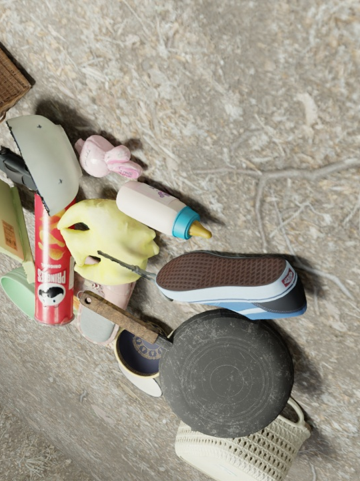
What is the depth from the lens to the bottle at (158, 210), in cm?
84.1
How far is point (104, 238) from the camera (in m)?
0.935
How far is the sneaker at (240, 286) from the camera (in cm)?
85.6
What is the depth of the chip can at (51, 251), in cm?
104.5
